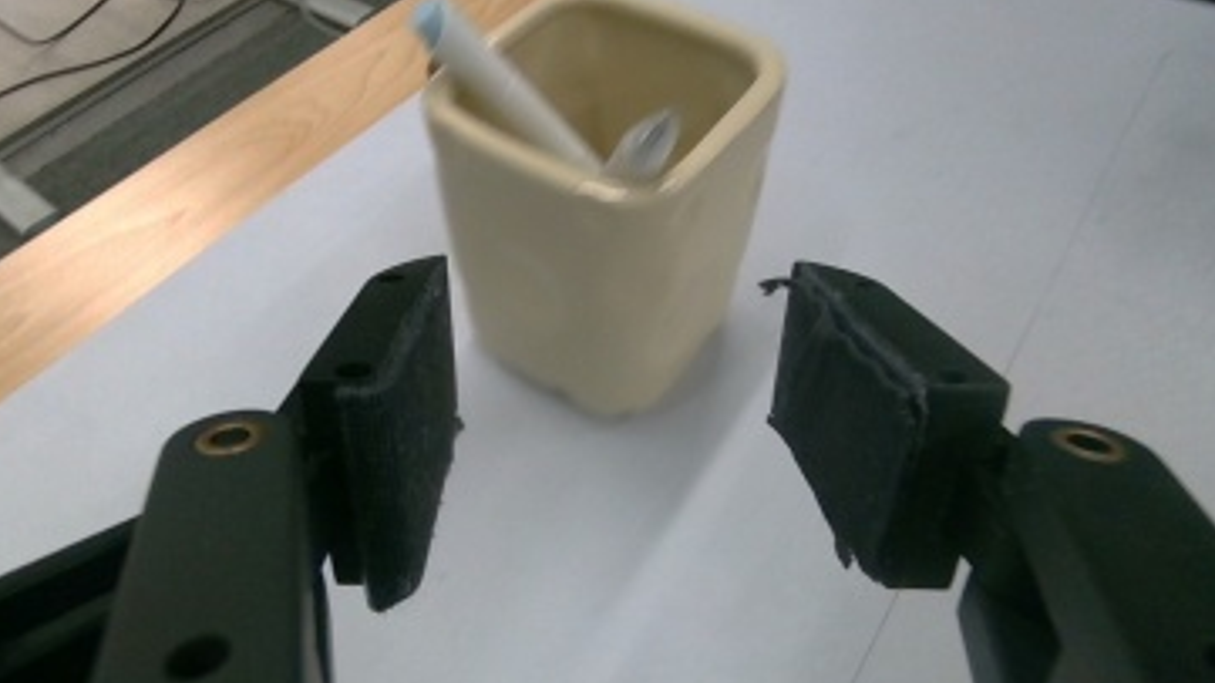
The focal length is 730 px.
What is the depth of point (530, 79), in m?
0.23
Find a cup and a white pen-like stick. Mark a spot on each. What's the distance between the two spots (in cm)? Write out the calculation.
Cup: at (597, 257), depth ≈ 19.0 cm
White pen-like stick: at (462, 52), depth ≈ 18.7 cm
Gap across the image ≈ 6.3 cm
Depth gap = 19.0 − 18.7 = 0.3 cm
Straight-line distance = √(gap across the image² + depth gap²) = √(6.3² + 0.3²) = 6.3 cm
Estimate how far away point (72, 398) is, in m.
0.28
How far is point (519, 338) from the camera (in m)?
0.25
